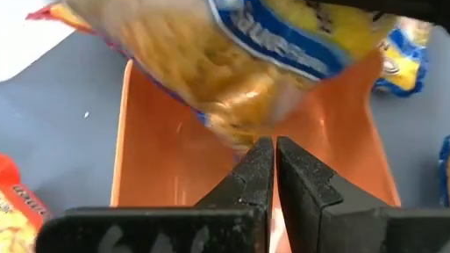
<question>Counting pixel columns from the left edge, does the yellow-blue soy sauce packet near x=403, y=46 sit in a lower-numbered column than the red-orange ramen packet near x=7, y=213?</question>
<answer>no</answer>
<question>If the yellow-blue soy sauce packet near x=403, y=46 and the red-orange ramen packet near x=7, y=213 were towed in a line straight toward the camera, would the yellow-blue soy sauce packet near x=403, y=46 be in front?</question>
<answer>no</answer>
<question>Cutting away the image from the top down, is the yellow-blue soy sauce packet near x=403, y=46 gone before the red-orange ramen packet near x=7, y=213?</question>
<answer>yes</answer>
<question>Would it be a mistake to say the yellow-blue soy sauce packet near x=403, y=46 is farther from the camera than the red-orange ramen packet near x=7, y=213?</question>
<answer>no</answer>
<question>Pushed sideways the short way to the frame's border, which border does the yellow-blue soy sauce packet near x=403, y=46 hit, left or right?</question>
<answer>right</answer>
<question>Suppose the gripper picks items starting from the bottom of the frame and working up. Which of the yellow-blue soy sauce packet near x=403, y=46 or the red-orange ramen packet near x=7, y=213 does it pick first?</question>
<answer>the red-orange ramen packet</answer>
